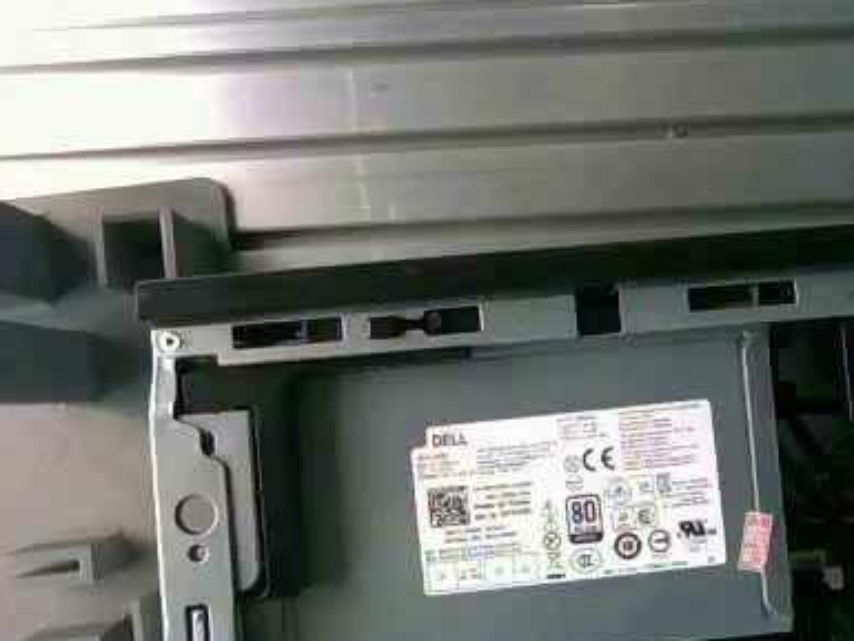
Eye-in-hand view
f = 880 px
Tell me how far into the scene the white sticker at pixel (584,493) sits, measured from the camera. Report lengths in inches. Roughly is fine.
9 inches

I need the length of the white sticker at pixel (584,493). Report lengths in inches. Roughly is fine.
3 inches

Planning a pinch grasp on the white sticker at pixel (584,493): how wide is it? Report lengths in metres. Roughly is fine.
0.04 metres

